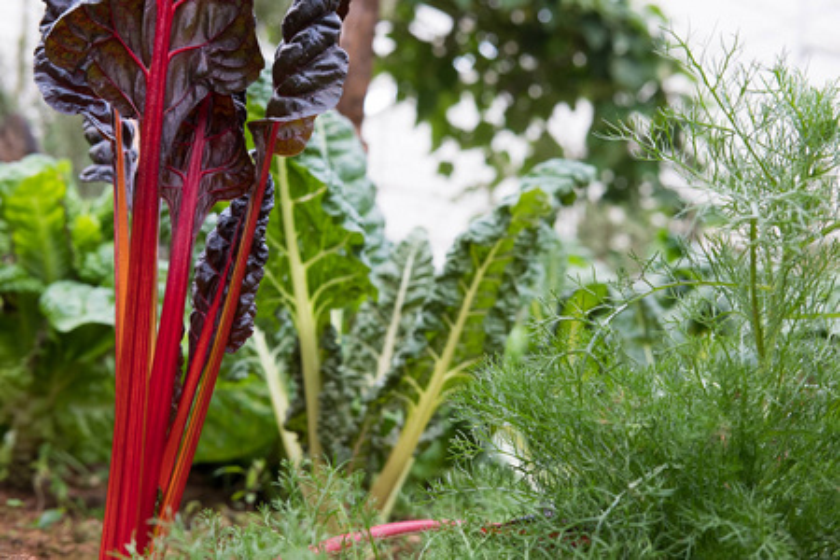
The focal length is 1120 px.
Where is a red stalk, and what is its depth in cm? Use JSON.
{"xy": [170, 318], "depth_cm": 86.1}
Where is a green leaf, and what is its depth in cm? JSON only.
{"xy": [469, 308], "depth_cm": 116.8}
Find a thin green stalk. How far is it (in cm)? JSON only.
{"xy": [301, 316], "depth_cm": 116.0}
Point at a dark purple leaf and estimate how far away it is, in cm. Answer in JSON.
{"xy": [219, 264], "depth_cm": 91.1}
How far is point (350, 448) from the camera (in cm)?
118.1
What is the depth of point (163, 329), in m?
0.86
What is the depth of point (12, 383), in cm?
136.3
